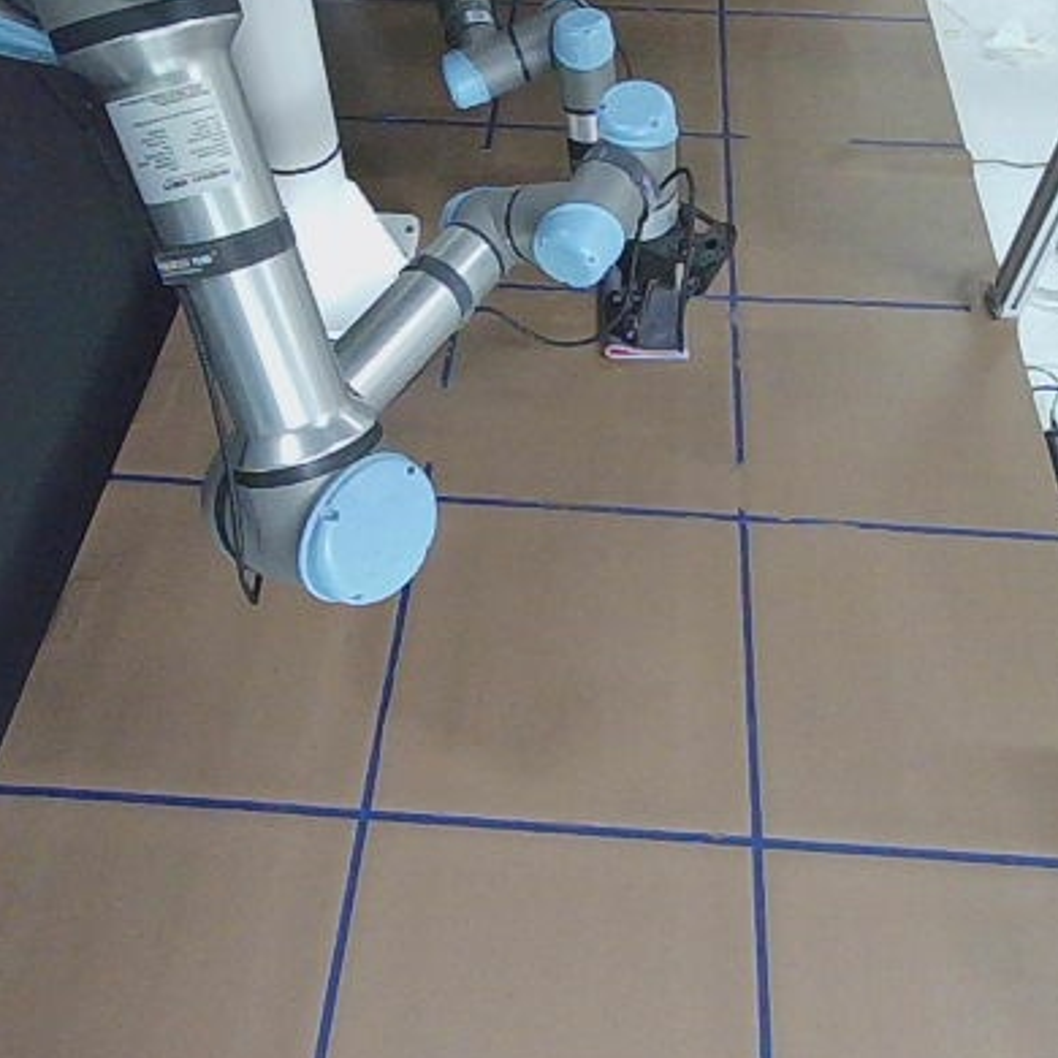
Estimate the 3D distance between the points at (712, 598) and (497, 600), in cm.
25.0
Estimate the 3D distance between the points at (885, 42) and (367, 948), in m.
1.783
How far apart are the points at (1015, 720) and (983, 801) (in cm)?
10.6
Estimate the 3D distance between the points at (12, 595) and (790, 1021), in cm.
101.9
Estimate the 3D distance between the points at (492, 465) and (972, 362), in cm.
68.7
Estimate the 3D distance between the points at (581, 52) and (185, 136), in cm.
80.0
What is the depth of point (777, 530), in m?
1.224
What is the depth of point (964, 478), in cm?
126.9
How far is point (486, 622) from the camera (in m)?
1.150
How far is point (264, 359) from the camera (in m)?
0.683
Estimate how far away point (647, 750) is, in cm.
106.0
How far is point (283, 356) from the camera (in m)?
0.688
